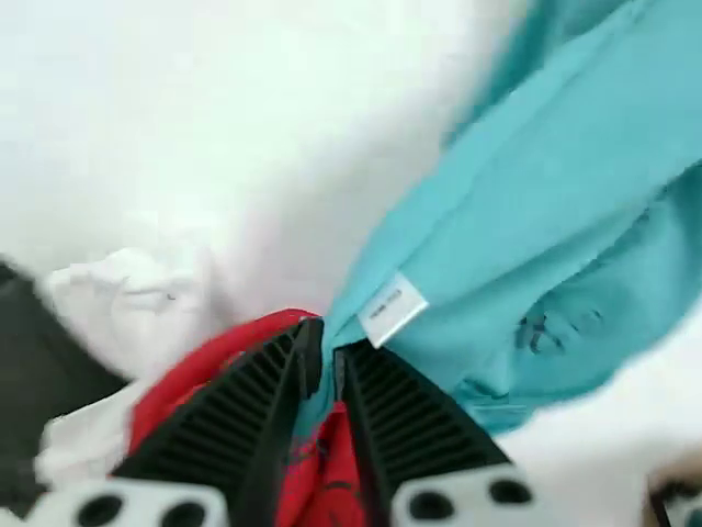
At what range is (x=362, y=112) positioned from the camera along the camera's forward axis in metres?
0.212

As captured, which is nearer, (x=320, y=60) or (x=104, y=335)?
(x=320, y=60)

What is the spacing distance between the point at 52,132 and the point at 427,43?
0.180 metres

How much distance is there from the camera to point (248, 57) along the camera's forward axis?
212mm

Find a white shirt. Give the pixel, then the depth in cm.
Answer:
[126,298], 25.3 cm

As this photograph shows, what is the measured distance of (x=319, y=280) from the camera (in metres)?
0.242

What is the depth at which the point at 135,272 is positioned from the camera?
0.251 metres

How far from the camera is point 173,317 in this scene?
25.9 centimetres

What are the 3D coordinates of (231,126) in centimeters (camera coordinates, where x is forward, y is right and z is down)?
(22.3, -5.4, -6.0)

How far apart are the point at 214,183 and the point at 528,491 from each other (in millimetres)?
196

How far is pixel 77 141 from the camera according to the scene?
0.238 meters

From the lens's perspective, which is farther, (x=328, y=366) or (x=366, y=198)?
(x=366, y=198)

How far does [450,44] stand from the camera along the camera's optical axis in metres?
0.198

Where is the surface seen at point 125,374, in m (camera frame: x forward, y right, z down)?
(0.274, -0.124, 0.063)

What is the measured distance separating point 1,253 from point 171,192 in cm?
11.1

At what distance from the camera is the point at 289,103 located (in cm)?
21.6

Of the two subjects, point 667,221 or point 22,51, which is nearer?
point 667,221

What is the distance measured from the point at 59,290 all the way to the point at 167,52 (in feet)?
0.437
